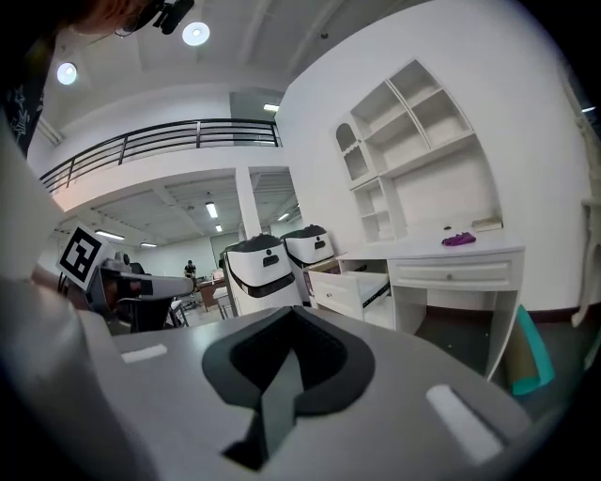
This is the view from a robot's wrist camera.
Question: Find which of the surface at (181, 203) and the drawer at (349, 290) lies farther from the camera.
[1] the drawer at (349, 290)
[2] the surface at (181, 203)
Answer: [2] the surface at (181, 203)

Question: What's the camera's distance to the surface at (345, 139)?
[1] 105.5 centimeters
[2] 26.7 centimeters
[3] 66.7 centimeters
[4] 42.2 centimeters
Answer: [1] 105.5 centimeters

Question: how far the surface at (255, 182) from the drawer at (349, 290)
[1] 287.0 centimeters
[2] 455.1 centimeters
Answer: [1] 287.0 centimeters

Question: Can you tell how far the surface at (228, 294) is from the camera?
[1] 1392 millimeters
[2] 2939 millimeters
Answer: [1] 1392 millimeters

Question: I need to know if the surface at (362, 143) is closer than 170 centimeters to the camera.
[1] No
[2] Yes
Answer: [2] Yes

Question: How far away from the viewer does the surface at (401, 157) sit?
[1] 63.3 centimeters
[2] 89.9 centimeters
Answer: [2] 89.9 centimeters

